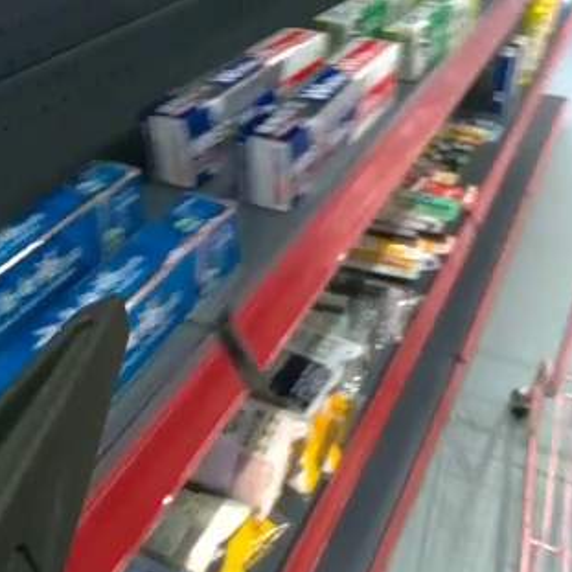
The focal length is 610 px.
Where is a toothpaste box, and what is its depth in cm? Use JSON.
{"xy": [302, 129], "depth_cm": 42.5}
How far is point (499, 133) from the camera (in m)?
1.412
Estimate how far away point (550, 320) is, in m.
1.696
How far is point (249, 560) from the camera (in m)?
0.690
